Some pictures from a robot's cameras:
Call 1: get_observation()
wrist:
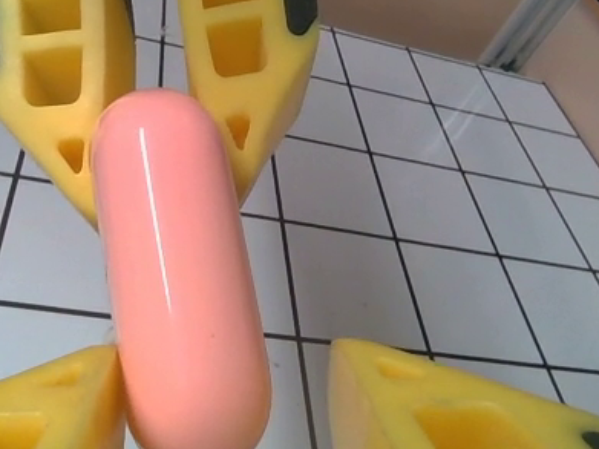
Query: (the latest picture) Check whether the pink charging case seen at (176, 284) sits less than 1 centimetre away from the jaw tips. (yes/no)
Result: no
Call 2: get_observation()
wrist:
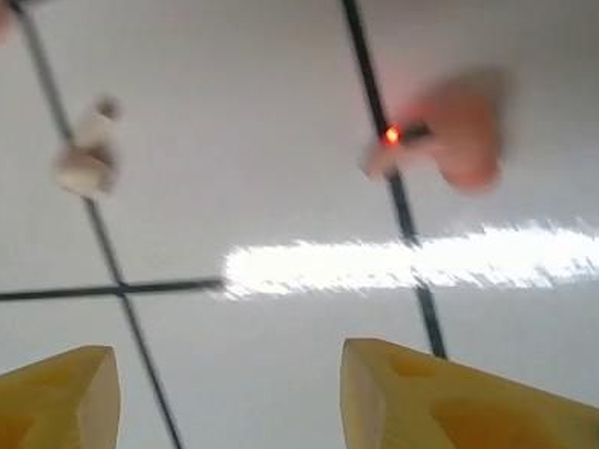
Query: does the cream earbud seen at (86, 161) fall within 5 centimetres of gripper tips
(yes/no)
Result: no
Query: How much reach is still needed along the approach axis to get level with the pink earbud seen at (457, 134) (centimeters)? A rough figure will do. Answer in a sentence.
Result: Measured along the approach axis, the fingertips are short of the pink earbud seen at (457, 134) by 5 centimetres.
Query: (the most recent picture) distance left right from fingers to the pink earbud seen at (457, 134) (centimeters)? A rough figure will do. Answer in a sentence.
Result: In the left-right direction, the pink earbud seen at (457, 134) is displaced from the claw by 5 centimetres right.
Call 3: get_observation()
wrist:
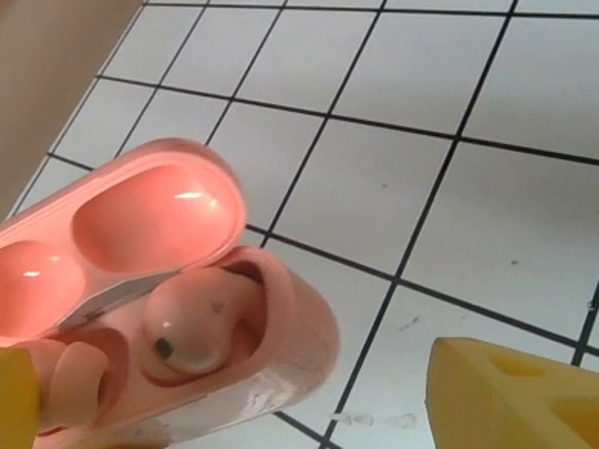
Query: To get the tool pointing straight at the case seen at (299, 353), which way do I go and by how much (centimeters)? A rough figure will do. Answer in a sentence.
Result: The sideways and vertical offset from the gripper's axis to the case seen at (299, 353) is 1 centimetre right and 0 centimetres up.
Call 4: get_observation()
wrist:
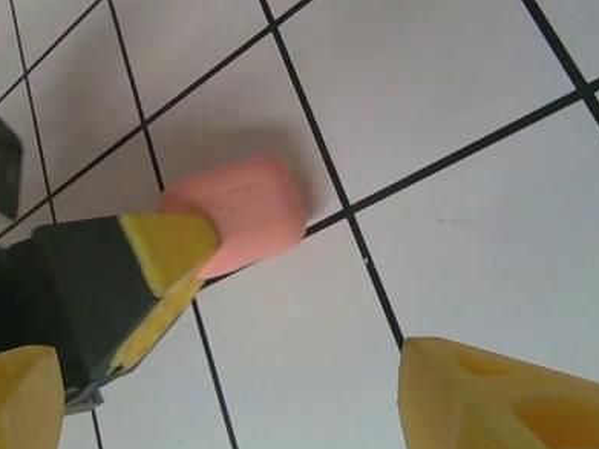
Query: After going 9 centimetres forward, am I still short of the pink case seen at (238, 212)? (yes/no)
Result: yes
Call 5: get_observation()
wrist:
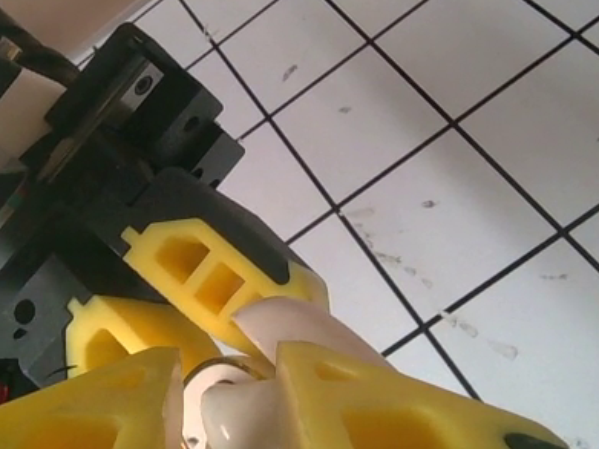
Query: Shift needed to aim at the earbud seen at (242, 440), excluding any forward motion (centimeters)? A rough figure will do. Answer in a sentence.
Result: Pointing the fingers straight at the earbud seen at (242, 440) calls for a shift of 0 centimetres right and 2 centimetres down.
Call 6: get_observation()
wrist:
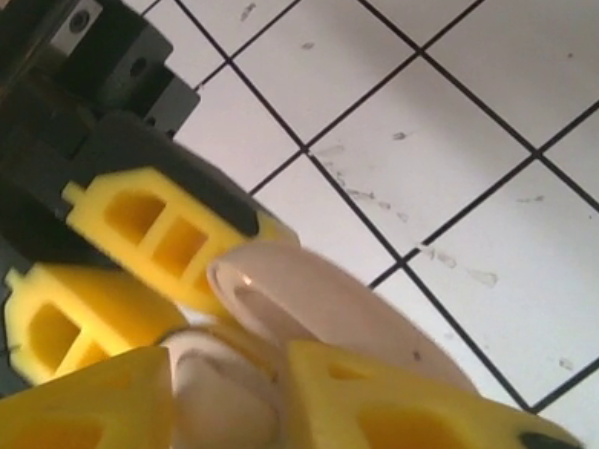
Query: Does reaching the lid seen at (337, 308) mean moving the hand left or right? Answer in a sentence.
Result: In this image, the lid seen at (337, 308) sits on the gripper's right.
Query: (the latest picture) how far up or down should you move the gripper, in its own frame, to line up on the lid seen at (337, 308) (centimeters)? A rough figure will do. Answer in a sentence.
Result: The up/down move of the end effector in its own frame that lines it up with the lid seen at (337, 308) is 1 centimetre up.
